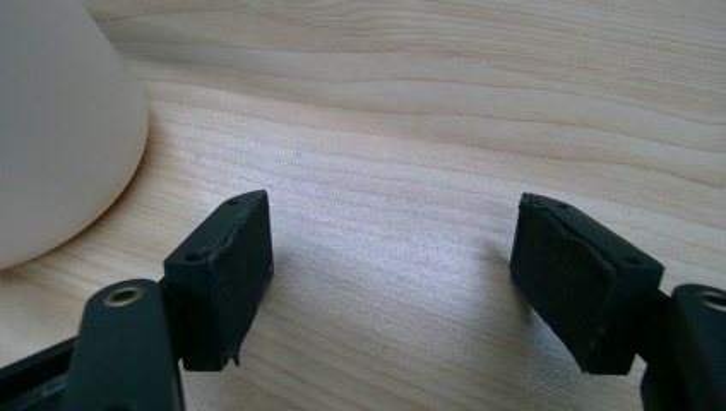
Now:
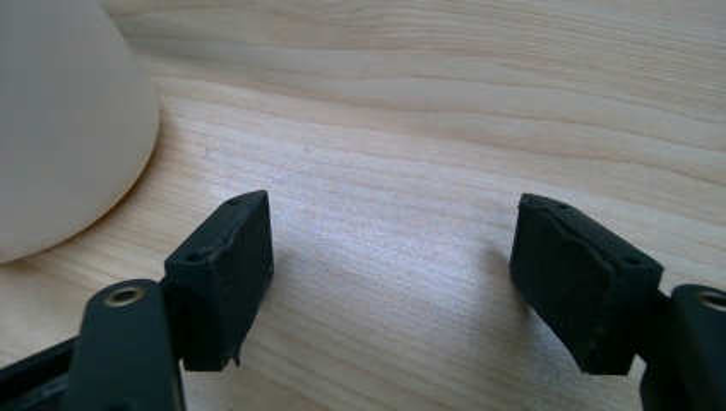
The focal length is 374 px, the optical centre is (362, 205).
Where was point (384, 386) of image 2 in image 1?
[376, 393]
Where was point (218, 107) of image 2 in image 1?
[208, 111]
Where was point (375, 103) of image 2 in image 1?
[367, 106]
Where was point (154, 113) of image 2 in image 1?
[143, 119]
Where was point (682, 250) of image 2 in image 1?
[675, 253]
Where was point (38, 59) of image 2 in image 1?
[19, 67]
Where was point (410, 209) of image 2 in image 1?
[401, 214]
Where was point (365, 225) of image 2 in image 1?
[357, 230]
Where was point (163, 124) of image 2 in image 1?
[152, 129]
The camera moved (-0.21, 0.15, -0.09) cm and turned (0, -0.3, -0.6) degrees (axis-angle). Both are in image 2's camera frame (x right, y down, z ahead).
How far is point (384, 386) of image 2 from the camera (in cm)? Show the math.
Match in image 1: (376, 393)
Lens distortion: small
Without the rotation = (376, 393) rotated by (0, 0.3, 0.6) degrees = (376, 393)
Parallax in x = 376 − 384 = -8 px, too small to triangulate
Estimated depth ≈ 9.1 cm
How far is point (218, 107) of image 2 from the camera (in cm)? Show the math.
Match in image 1: (208, 111)
Lens distortion: small
Without the rotation = (208, 111) rotated by (0, 0.3, 0.6) degrees = (211, 110)
Parallax in x = 211 − 218 = -7 px, too small to triangulate
Estimated depth ≈ 13.4 cm
